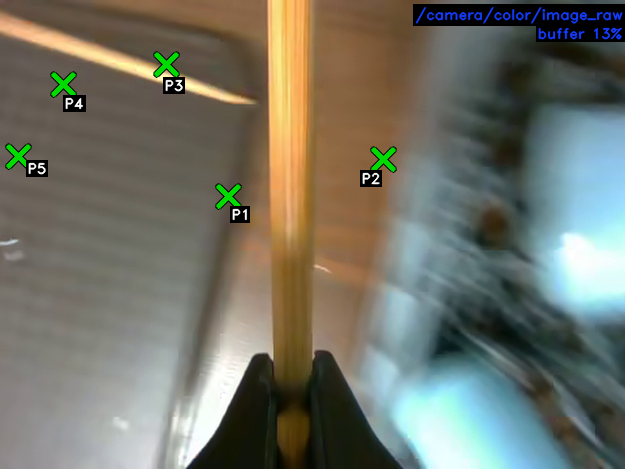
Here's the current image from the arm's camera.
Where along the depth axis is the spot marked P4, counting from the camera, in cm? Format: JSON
{"value_cm": 32.3}

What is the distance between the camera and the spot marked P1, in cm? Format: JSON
{"value_cm": 32.2}

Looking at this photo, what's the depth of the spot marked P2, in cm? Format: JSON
{"value_cm": 32.1}

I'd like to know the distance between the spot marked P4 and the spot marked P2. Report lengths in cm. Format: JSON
{"value_cm": 25.7}

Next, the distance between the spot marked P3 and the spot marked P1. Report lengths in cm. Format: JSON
{"value_cm": 11.4}

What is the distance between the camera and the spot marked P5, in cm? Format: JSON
{"value_cm": 32.3}

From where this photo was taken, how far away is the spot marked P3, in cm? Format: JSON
{"value_cm": 32.2}

